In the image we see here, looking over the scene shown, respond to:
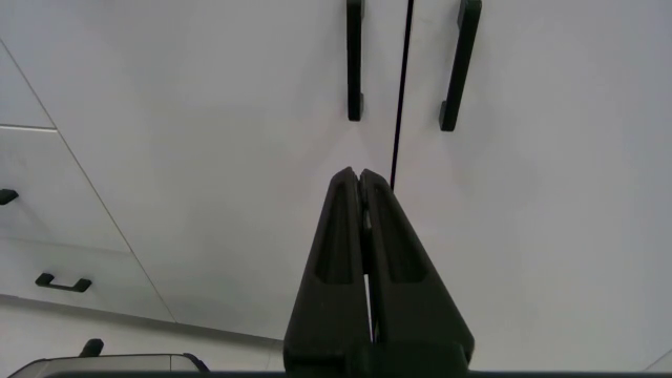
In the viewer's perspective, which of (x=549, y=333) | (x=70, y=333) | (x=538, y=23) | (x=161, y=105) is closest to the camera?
(x=538, y=23)

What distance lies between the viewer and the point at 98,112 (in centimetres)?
34.6

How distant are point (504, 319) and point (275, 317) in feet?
1.129

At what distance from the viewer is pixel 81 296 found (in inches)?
25.54

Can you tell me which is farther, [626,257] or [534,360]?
[534,360]

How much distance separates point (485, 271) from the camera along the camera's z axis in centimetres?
39.4

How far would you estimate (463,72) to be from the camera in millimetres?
233

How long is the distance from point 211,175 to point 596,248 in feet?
1.359

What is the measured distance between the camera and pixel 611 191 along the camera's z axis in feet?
0.993

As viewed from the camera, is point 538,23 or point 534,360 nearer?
point 538,23

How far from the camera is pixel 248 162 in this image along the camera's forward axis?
0.362m

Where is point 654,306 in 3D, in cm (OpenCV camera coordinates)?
(36.5, 12.9, 39.3)

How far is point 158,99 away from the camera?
12.76 inches

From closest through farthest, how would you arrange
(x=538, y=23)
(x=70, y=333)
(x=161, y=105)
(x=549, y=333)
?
(x=538, y=23)
(x=161, y=105)
(x=549, y=333)
(x=70, y=333)

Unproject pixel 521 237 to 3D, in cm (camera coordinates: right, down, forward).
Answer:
(19.0, 4.6, 35.2)

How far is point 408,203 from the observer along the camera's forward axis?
13.73 inches

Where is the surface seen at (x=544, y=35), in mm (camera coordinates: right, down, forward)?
(142, -109, 232)

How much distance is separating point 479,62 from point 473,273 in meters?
0.249

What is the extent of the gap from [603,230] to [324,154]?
282 mm

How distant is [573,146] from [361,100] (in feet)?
0.588

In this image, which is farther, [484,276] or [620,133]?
[484,276]

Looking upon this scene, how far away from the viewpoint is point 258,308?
554 millimetres

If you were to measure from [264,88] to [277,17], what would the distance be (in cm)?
6.3
